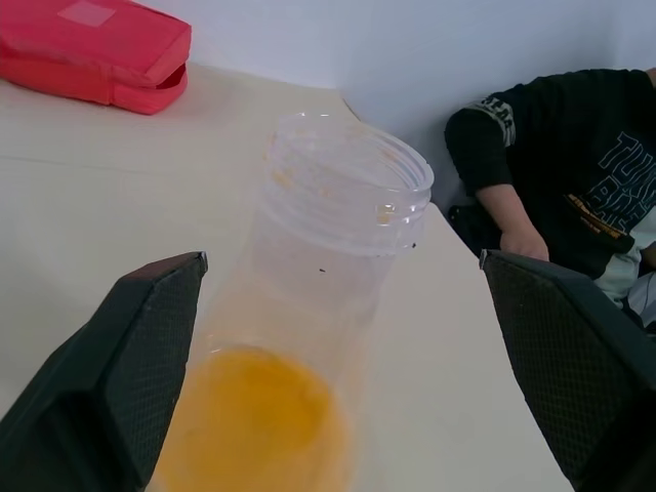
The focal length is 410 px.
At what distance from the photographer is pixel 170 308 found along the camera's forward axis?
0.078 metres

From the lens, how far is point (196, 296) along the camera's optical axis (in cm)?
9.7

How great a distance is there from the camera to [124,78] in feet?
1.532

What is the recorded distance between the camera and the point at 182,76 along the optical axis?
0.546 metres

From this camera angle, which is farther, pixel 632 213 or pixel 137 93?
pixel 632 213

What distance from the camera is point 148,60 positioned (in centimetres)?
48.9

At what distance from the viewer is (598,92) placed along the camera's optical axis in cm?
85.1

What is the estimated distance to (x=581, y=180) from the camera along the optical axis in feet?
2.827

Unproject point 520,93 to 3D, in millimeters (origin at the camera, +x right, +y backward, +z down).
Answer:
(435, -871, -321)

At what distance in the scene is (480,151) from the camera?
0.849m

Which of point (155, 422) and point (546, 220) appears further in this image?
point (546, 220)

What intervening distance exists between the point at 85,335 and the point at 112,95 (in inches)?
19.71

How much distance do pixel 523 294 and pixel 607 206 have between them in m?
0.966

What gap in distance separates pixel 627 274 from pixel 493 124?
17.47 inches

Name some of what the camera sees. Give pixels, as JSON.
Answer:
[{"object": "dark sweater", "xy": [559, 153]}, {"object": "clear flask", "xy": [347, 195]}]

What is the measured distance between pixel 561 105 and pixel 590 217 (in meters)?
0.249

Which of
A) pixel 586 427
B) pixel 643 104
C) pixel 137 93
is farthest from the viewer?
pixel 643 104

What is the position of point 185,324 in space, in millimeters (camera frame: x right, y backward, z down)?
(-29, -87, 17)
